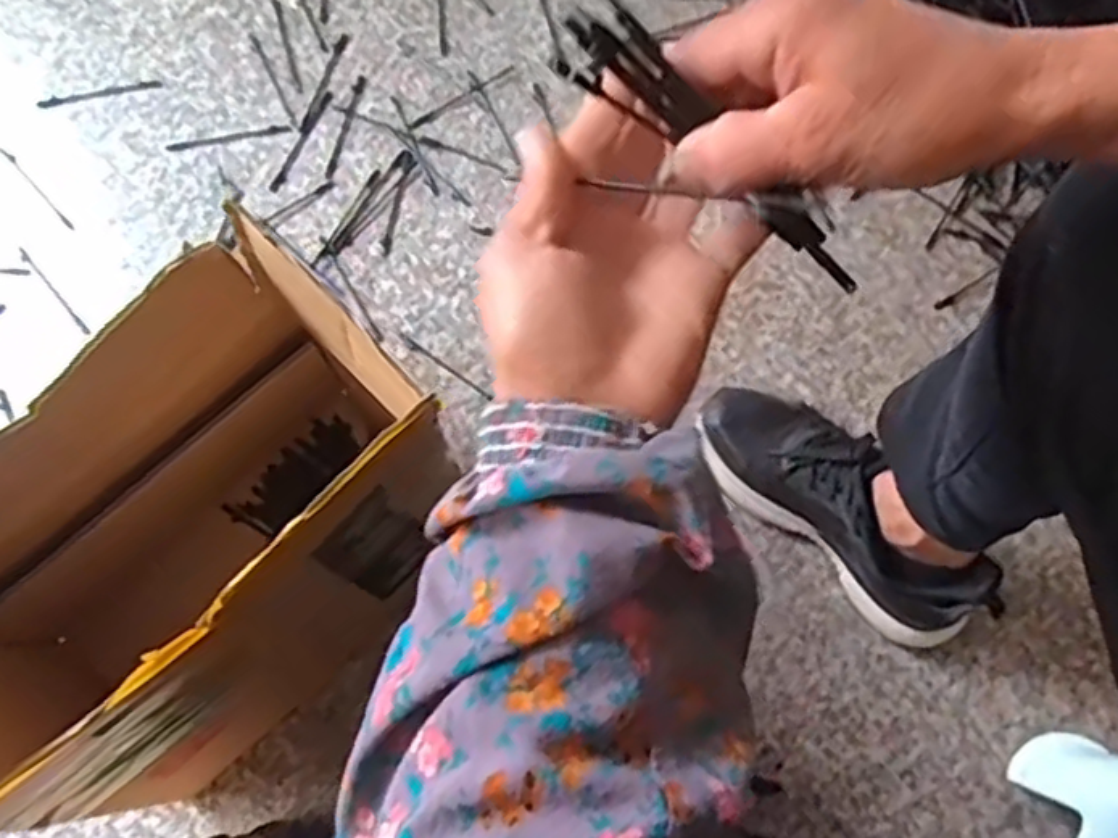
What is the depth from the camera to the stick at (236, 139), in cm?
87.9
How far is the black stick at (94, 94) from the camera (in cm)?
89.8
